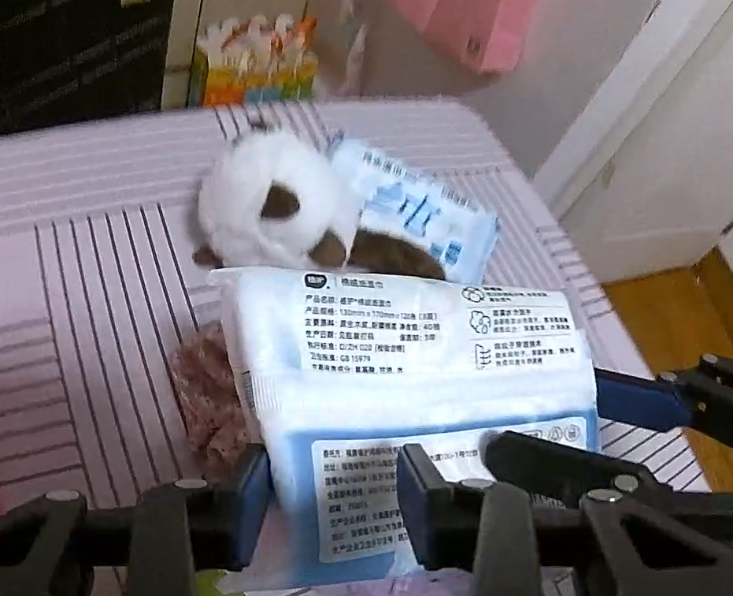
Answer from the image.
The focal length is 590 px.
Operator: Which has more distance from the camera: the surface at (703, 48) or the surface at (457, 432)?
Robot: The surface at (703, 48).
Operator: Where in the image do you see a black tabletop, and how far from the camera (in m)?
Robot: Not found.
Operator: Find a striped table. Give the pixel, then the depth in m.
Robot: (70, 275), 0.272 m
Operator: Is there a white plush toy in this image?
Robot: Yes.
